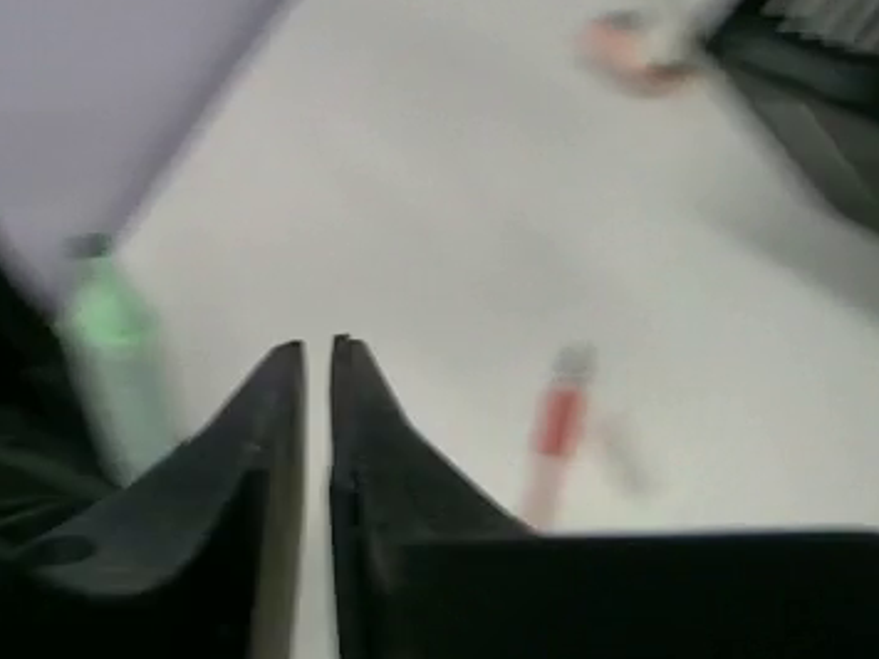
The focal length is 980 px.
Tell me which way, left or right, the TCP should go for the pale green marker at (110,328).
left
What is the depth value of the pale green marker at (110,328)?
9.3 in
